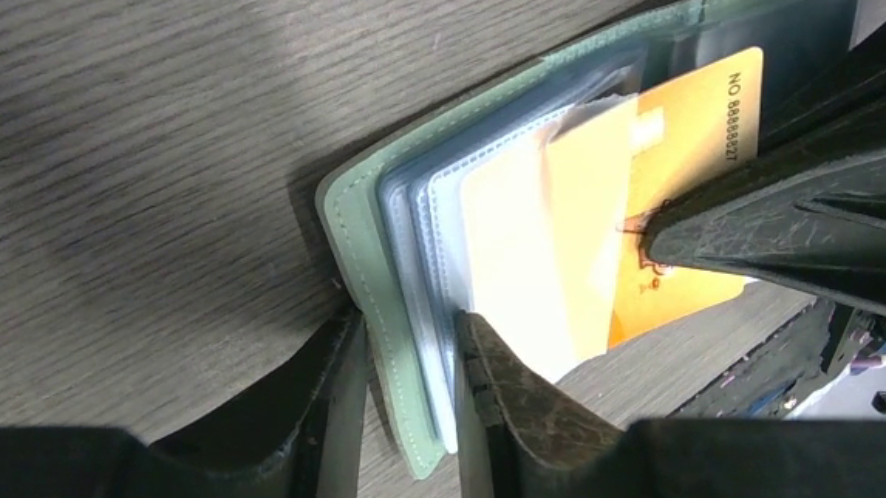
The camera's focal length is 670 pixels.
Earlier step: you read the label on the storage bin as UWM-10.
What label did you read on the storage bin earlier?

UWM-10

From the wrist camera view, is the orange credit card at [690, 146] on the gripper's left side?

no

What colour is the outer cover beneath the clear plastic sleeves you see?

The outer cover is pale green.

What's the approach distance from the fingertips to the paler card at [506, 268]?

1.2 cm

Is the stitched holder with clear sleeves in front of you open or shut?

Open

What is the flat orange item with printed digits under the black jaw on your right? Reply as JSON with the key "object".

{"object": "card"}

